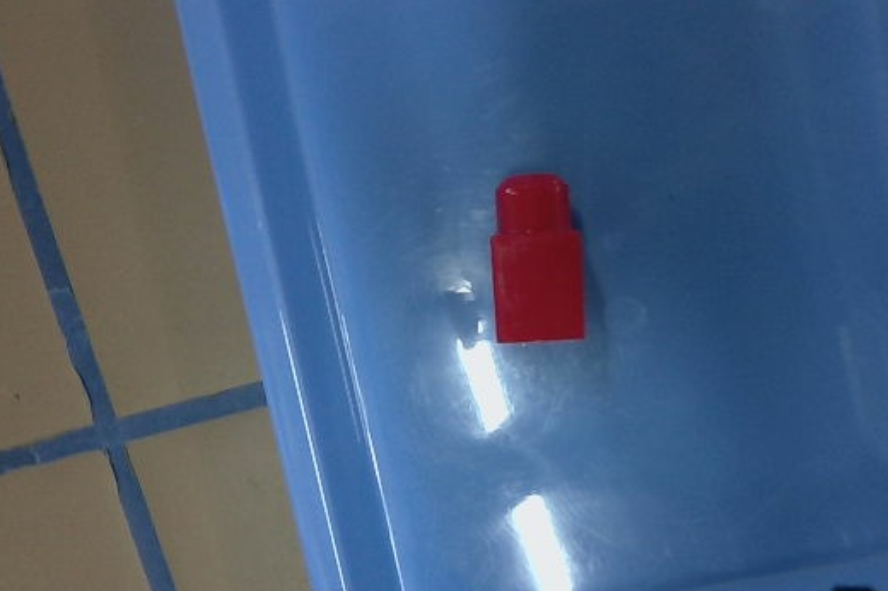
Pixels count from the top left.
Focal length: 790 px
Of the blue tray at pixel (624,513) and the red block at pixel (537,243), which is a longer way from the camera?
the blue tray
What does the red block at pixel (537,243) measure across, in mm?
30 mm
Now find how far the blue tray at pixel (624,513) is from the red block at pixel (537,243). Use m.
0.116 m
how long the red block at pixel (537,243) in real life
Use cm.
5.8 cm
